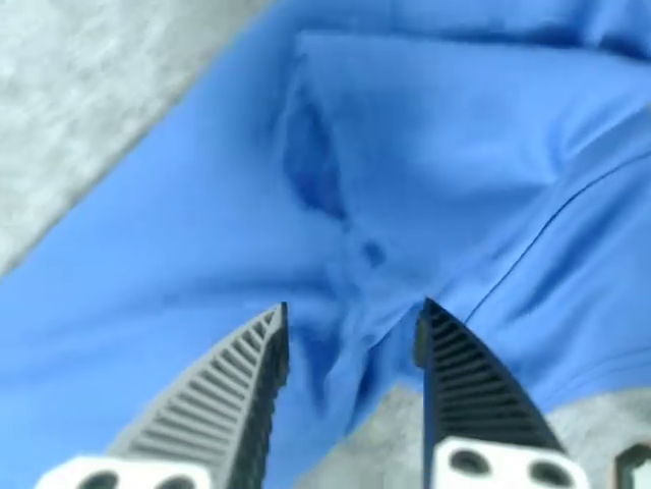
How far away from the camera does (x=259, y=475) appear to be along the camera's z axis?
3.69 inches

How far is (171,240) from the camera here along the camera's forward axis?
0.187m

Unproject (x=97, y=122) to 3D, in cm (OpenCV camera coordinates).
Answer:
(-8.6, -4.7, 17.5)

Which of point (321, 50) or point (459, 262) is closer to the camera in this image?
point (321, 50)

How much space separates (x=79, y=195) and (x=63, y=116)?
30mm

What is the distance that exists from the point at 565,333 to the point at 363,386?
9.0 cm

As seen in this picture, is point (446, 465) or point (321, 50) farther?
point (321, 50)

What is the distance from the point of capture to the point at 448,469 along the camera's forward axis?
0.232ft

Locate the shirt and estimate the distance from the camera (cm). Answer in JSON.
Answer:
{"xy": [458, 153], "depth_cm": 17.5}

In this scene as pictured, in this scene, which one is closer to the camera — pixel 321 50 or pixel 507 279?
pixel 321 50

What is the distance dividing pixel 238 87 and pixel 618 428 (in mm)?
227

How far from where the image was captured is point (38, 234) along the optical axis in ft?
0.618

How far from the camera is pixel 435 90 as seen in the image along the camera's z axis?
0.168 metres

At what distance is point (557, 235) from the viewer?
185 mm

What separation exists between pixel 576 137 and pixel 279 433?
0.571 feet

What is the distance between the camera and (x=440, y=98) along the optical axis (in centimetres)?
16.9

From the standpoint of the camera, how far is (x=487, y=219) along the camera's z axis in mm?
183

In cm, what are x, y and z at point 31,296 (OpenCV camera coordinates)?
(-12.4, 2.2, 19.5)
